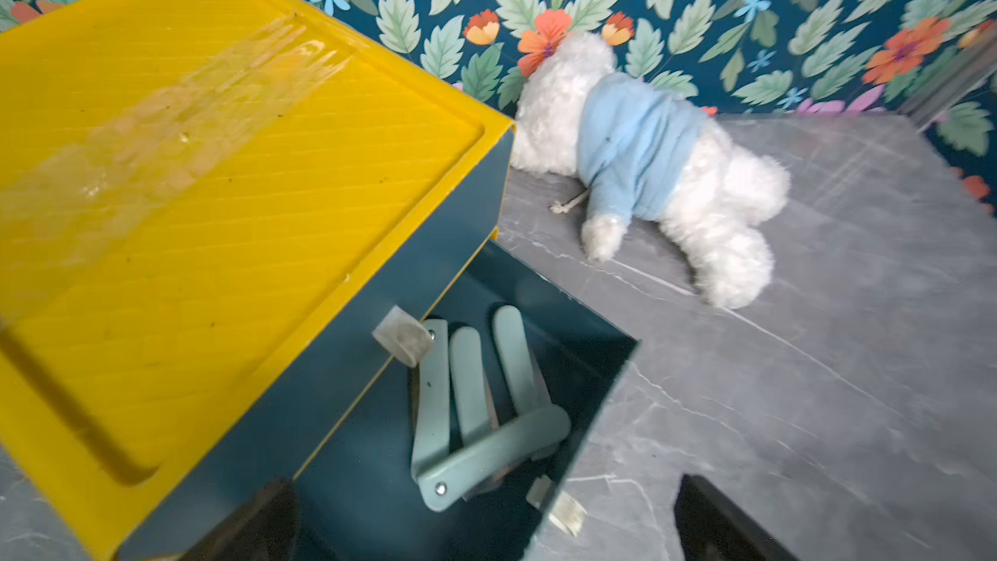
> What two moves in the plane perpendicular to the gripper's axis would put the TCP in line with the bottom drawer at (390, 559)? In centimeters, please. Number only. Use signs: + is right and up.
[-5.8, -14.5]
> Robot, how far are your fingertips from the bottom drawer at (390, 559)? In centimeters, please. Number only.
16.9
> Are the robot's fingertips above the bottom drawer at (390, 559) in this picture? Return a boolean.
True
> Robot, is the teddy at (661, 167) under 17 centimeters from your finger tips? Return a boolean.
False
